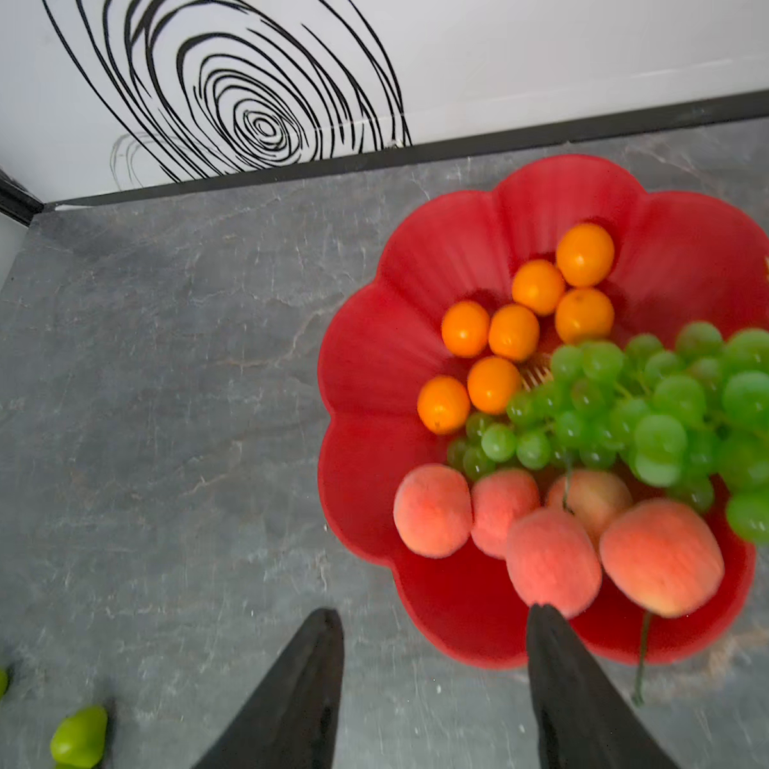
Q1. To give the green pear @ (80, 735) more sideways clearance from the orange @ (584, 249), which way should the green pear be slid in the image, right or left?
A1. left

Q2. If you rotated this photo by 180 degrees, would the green pear be the lower of the two, compared with the orange @ (584, 249)?
A2. no

Q3. If the camera pans right, does the green pear leave the frame later or earlier than whatever is at the centre right now?
A3. earlier

Q4. If only the right half of the picture were kept, would the orange @ (584, 249) be cropped out?
A4. no

Q5. If you index the photo as a matrix with rows counted from the top, does the orange @ (584, 249) sit in a later row than the green pear?
A5. no

